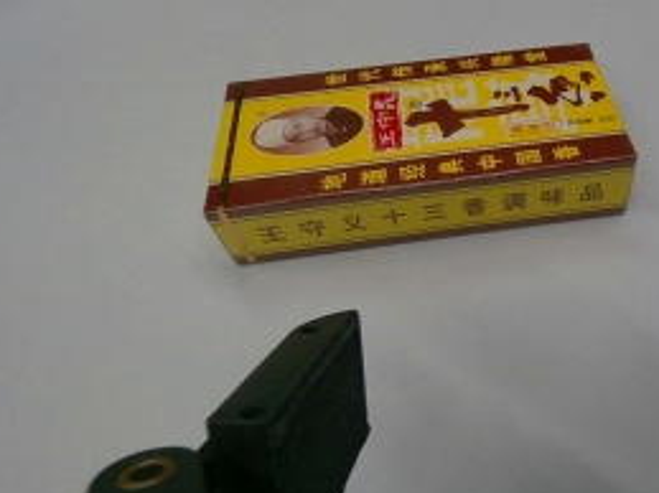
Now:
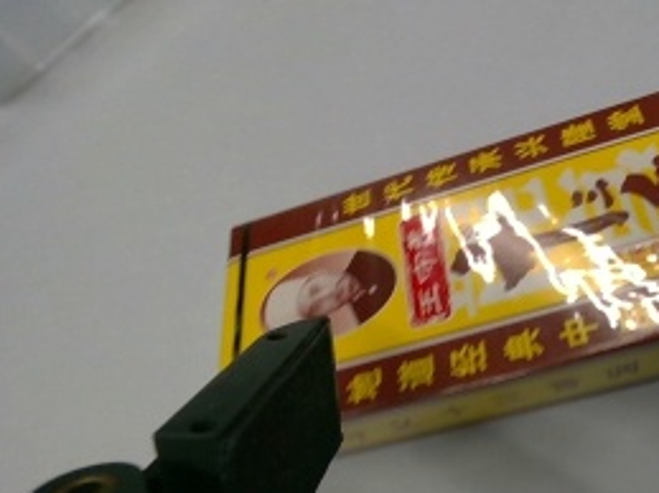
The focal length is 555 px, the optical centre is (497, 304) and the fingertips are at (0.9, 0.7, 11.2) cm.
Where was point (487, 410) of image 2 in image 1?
[418, 223]
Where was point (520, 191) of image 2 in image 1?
[458, 86]
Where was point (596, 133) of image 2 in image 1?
[514, 62]
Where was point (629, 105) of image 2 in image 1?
[538, 50]
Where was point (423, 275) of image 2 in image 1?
[384, 124]
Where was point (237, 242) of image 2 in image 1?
[233, 93]
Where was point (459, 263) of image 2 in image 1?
[411, 120]
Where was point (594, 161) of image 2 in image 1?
[511, 76]
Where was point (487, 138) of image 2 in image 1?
[436, 55]
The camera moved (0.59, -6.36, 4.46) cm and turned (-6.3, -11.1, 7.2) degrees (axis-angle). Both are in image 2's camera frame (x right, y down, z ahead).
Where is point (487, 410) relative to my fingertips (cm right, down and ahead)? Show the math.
Same point in image 1: (418, 223)
Lens distortion: small
Corrected for the turn = (418, 223) rotated by (6.3, 11.1, -7.2) degrees = (512, 165)
Shift in y = 165 - 410 = -245 px
Pixels from centre = 165 - 304 = -139 px
Depth = (focal length * move down - pixels from centre * move ahead) / shift = (555 * (-6.36) - (-139) * 4.46) / (-245) = (-3529.8 - (-619.94)) / (-245) = -2909.86 / (-245) = 11.9 cm
Right of the camera = (x - centre x) * depth / focal length = (487 - 497) * 11.9 / 555 = -0.2 cm
Down from the camera = (y - centre y) * depth / focal length = (410 - 304) * 11.9 / 555 = 2.3 cm
From the fingertips = (right, down, depth) - fingertips = (-0.2, 2.3, 11.9) - (0.9, 0.7, 11.2) = (-1.1, 1.6, 0.7) cm
Is that point where the fingertips would close? maybe
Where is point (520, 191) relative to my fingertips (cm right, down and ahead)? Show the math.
Same point in image 1: (458, 86)
Lens distortion: small
Corrected for the turn = (458, 86) rotated by (6.3, 11.1, -7.2) degrees = (534, 12)
Shift in y = 12 - 191 = -179 px
Pixels from centre = 12 - 304 = -292 px
Depth = (focal length * move down - pixels from centre * move ahead) / shift = (555 * (-6.36) - (-292) * 4.46) / (-179) = (-3529.8 - (-1302.32)) / (-179) = -2227.48 / (-179) = 12.4 cm
Right of the camera = (x - centre x) * depth / focal length = (520 - 497) * 12.4 / 555 = 0.5 cm
Down from the camera = (y - centre y) * depth / focal length = (191 - 304) * 12.4 / 555 = -2.5 cm
From the fingertips = (right, down, depth) - fingertips = (0.5, -2.5, 12.4) - (0.9, 0.7, 11.2) = (-0.4, -3.2, 1.2) cm
Is that point where the fingertips would close? no
